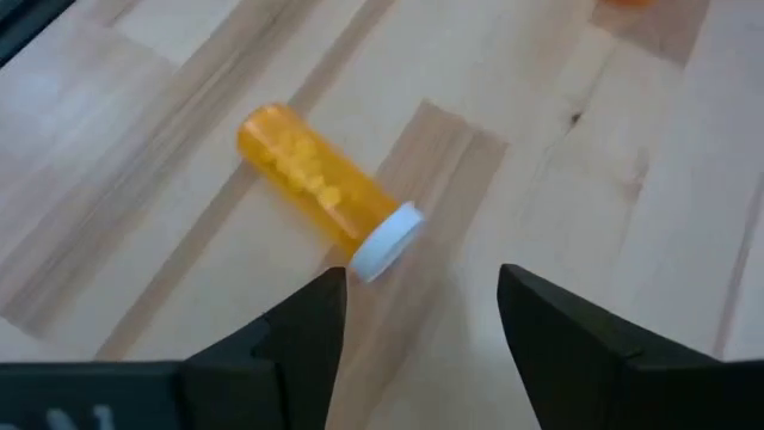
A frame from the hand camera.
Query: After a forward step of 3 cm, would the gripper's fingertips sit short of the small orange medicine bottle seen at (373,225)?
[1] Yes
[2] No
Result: 2
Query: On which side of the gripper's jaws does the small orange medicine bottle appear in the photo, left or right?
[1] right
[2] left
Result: 2
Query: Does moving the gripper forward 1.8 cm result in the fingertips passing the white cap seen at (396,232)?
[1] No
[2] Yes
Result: 2
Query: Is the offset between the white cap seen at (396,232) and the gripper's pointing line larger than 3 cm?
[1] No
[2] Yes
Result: 1
